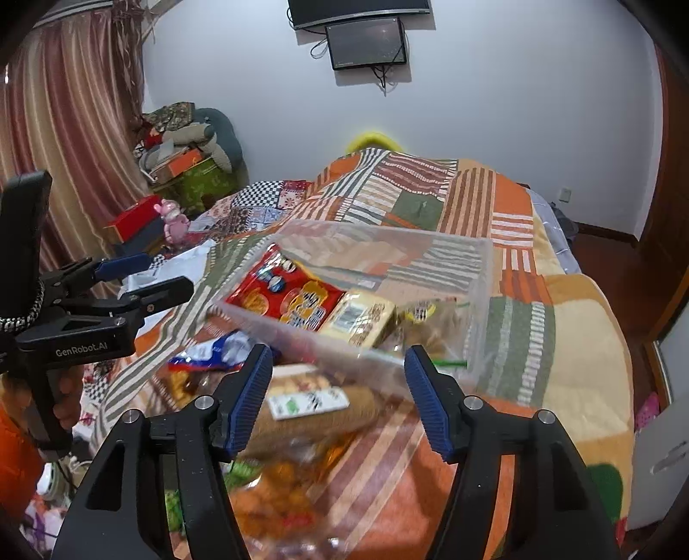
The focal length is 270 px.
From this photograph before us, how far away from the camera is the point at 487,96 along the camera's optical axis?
0.969m

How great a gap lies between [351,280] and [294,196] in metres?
0.773

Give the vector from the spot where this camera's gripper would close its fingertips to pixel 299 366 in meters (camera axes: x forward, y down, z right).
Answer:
(0.100, 0.035, -0.035)

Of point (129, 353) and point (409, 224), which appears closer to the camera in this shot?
point (129, 353)

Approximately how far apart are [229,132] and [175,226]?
0.878m

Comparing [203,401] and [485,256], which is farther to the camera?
[485,256]

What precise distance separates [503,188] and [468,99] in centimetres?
93.9

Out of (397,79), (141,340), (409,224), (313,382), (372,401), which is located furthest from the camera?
(397,79)

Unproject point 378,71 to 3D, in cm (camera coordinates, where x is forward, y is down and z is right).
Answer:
(104.5, -112.2, 22.0)

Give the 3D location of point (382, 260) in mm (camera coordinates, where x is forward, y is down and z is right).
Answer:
(308, -30, 54)

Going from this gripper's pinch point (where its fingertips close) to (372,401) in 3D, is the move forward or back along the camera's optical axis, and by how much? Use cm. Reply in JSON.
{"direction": "forward", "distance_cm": 6.4}

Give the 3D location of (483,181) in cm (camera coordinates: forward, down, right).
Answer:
(56.6, -26.8, 37.4)

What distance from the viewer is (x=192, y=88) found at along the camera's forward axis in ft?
4.146

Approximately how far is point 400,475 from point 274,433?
10.0cm

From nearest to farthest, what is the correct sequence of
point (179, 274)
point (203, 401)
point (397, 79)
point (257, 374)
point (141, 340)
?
point (203, 401)
point (257, 374)
point (141, 340)
point (179, 274)
point (397, 79)

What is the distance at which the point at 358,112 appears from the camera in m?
1.251

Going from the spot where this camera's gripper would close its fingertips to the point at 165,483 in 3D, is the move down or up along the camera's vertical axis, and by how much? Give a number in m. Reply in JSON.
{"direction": "down", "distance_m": 0.024}

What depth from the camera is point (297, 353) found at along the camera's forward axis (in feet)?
0.787

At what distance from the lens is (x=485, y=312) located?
17.5cm

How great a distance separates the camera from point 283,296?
0.891 ft

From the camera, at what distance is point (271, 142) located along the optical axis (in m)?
1.488

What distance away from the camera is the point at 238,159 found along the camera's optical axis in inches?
58.45

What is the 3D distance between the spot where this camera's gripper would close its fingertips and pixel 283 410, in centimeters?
6.3

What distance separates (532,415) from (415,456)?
113mm

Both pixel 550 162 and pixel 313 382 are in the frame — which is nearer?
pixel 313 382

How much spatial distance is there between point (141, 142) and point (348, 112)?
1503mm

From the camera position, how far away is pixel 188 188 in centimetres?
130.3
